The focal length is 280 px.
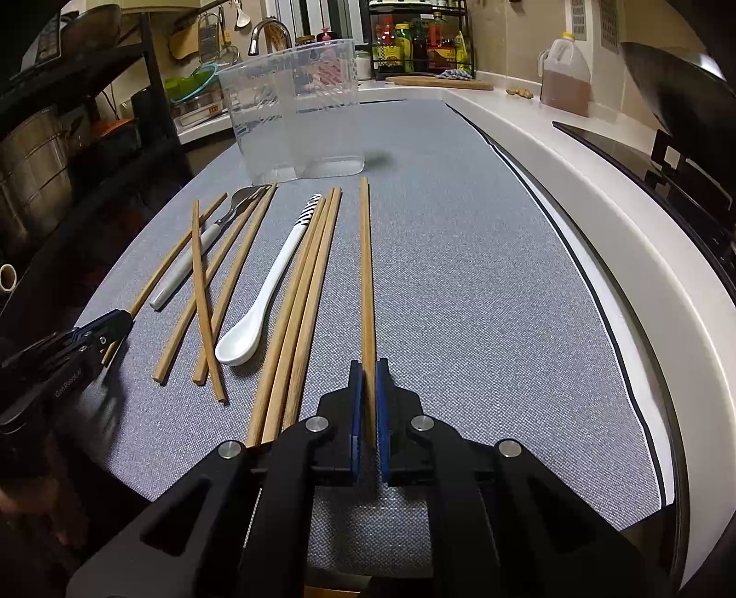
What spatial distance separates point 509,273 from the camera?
0.540 feet

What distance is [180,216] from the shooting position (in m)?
0.279

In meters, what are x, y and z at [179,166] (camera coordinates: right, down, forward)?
(-0.612, -0.436, 0.689)

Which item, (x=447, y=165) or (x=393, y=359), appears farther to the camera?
(x=447, y=165)

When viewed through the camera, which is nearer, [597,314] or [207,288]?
[597,314]

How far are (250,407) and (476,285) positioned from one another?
0.141 m

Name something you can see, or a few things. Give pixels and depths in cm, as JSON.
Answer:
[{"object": "separate chopstick", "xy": [366, 266], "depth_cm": 17.8}]

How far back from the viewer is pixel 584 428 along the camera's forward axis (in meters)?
0.093

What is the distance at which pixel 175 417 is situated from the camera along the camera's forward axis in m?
0.117

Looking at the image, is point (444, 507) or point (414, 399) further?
point (414, 399)

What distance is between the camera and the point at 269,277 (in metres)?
0.174

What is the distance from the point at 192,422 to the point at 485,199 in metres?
0.274

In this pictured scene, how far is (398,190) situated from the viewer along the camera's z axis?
0.811 feet

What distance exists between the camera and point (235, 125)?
250 millimetres

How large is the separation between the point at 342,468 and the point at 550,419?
0.320 feet

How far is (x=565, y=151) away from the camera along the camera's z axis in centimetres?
19.3

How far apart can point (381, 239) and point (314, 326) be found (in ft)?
0.273

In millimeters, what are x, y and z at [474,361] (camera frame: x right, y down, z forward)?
(51, 29, 128)
